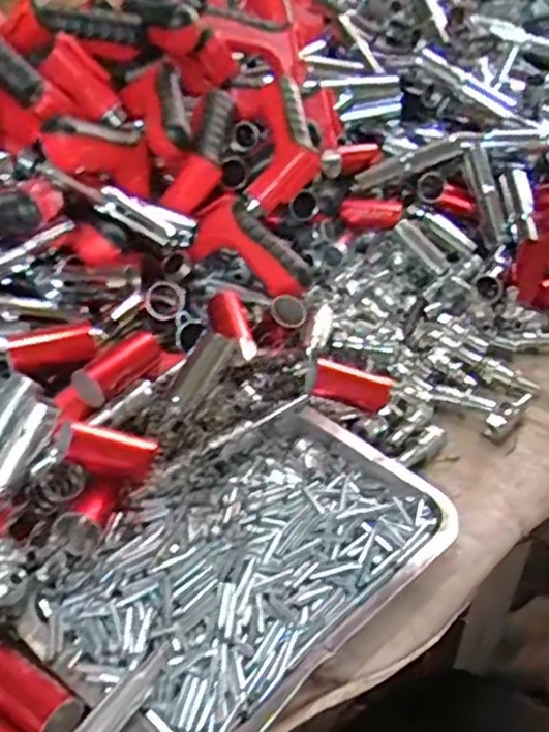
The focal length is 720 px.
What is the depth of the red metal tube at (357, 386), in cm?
56.2
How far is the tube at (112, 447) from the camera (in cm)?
47.2
